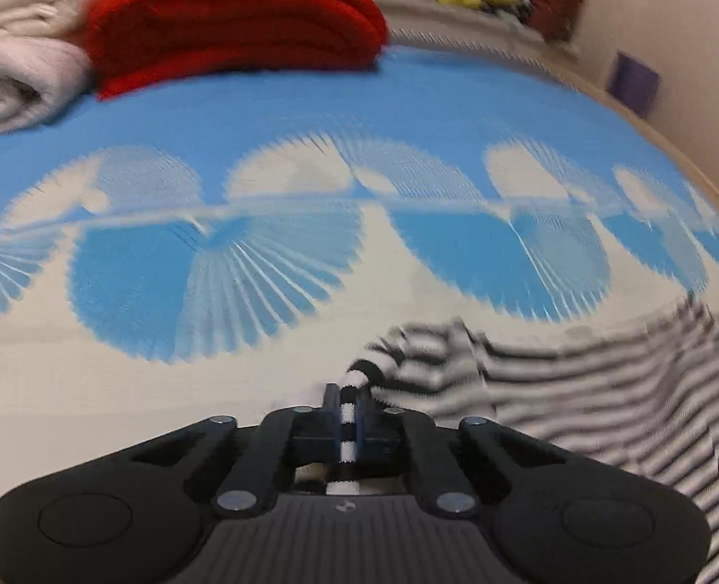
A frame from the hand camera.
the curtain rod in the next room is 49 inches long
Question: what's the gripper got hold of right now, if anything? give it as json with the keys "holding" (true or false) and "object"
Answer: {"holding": true, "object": "black and white striped fabric"}

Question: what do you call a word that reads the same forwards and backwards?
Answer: it's called a palindrome.

Question: In this photo, does pixel <376, 232> lie less than 14 cm from the point the shot was taken from? (yes/no)
Answer: no

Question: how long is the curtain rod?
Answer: 49 inches

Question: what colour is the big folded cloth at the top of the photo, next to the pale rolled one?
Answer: red

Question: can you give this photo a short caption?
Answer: gripper pinching striped fabric on a patterned sheet

Question: Check if pixel <431, 466> is closer to camera than the folded red knit at <229, 22>. (yes/no)
Answer: yes

